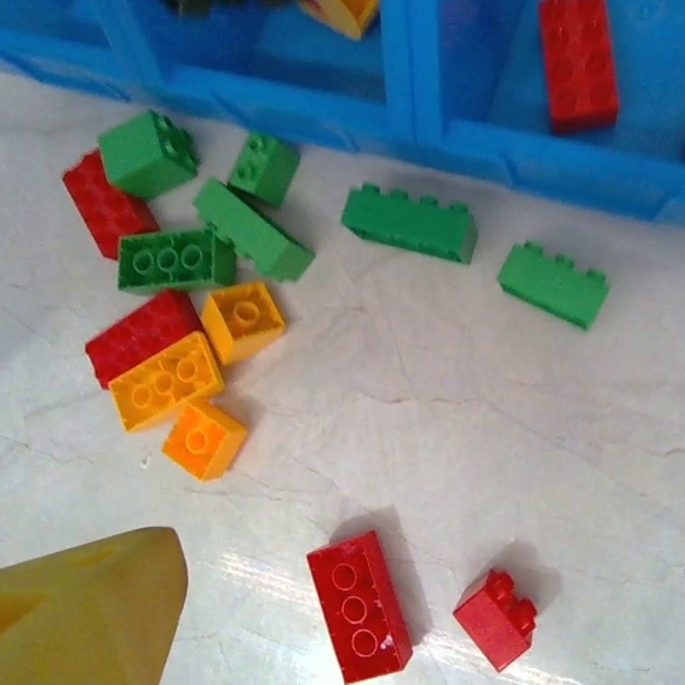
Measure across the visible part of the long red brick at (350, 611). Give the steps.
Real span ≈ 3.6 cm
Edge pixels: (326, 619), (396, 597)
Apparent span = √((396 - 326)² + (619 - 597)²) = 73 px
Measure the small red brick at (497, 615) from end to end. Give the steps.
Real span ≈ 3.3 cm
Edge pixels: (475, 588), (526, 651)
Apparent span = √((526 - 475)² + (651 - 588)²) = 81 px
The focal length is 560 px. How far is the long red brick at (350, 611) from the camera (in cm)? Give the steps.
Distance = focal length · real span / apparent span = 560 · 3.6 / 73 = 27.6 cm
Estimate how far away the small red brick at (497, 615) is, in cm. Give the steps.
Distance = focal length · real span / apparent span = 560 · 3.3 / 81 = 22.8 cm
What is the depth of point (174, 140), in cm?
32.6
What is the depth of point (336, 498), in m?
0.300
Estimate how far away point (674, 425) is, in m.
0.264
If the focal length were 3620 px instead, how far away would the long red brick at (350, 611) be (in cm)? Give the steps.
Distance = focal length · real span / apparent span = 3620 · 3.6 / 73 = 178.5 cm
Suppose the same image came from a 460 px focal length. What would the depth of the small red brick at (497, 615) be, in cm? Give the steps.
Distance = focal length · real span / apparent span = 460 · 3.3 / 81 = 18.7 cm
